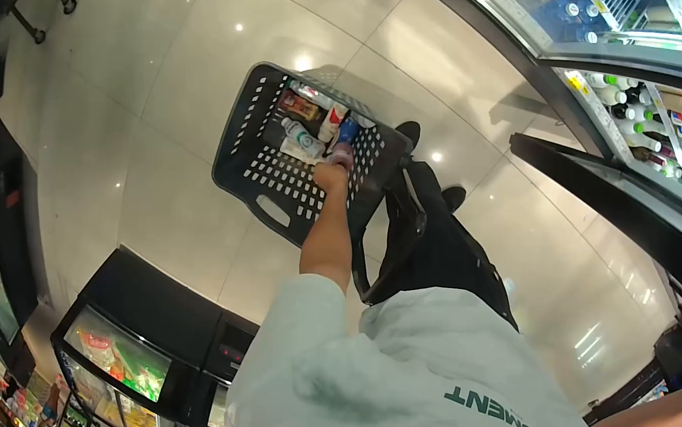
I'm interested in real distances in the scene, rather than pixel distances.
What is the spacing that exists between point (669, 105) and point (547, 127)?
76.8 cm

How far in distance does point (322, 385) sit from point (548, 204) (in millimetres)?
1743

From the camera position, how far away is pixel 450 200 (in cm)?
148.4

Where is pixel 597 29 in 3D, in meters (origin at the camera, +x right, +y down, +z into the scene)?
(0.777, -0.638, 0.592)

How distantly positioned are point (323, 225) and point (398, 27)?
3.381ft

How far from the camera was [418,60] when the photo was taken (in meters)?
1.175

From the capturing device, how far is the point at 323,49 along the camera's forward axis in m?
1.211

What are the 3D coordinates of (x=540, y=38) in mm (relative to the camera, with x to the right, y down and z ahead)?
(616, -607, 731)

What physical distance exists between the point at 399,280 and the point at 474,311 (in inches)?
5.73

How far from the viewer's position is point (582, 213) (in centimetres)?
148.6

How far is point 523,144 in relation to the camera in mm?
947

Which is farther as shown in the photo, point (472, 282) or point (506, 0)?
point (506, 0)

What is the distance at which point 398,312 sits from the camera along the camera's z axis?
47.2cm

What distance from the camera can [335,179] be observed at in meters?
0.668

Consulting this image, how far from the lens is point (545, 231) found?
5.169 ft

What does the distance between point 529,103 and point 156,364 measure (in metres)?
2.695

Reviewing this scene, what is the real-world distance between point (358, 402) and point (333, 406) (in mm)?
18

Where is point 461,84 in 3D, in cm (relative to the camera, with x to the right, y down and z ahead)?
(50.8, -58.3, 119.8)

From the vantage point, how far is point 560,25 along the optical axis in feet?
2.341
